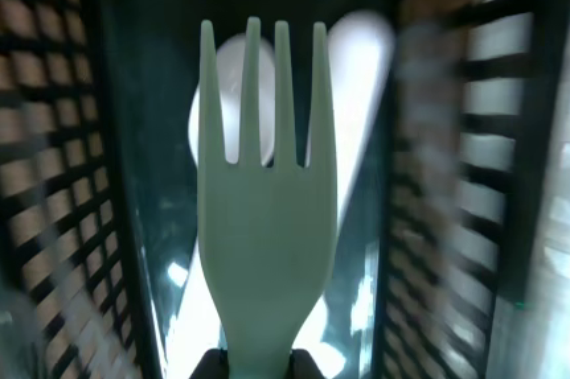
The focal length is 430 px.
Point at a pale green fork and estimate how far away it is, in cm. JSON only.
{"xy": [267, 206], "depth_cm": 8.3}
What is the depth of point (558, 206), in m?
0.16
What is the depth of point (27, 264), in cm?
10.4
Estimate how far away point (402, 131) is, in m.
0.15
